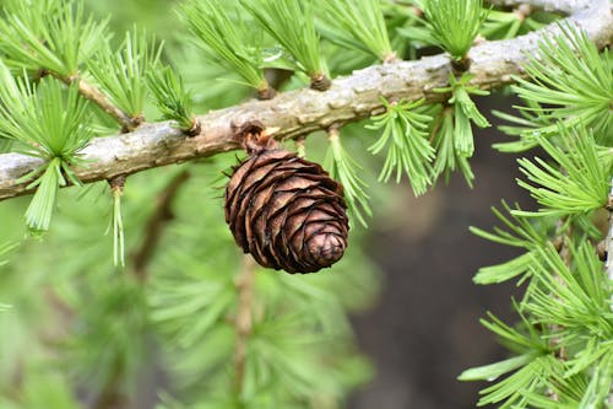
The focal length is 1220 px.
Q1. What's the 3D distance the pine cone @ (286, 210) to point (451, 86) in mm?
A1. 47mm

Q2. From where this photo was taken, how far away is point (253, 53) in mm?
A2. 251mm

Q3. Next, the distance between point (532, 166) and point (364, 93). [mm]
A3. 44mm

Q4. How far from the camera would you say the pine cone @ (286, 210) is in mm?
A4. 235mm

